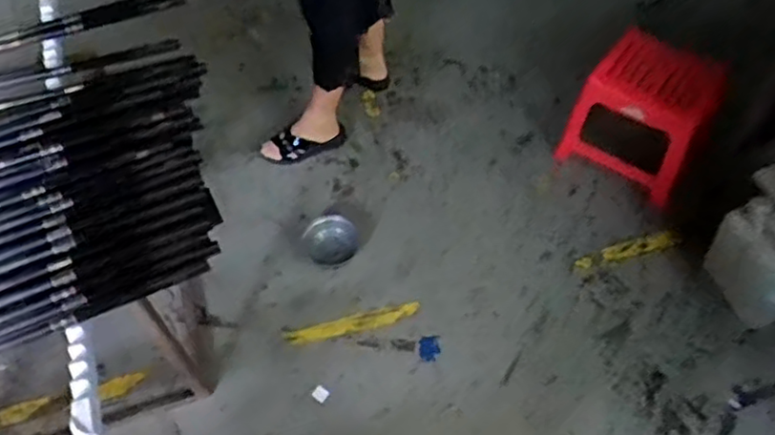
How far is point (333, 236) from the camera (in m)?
1.600
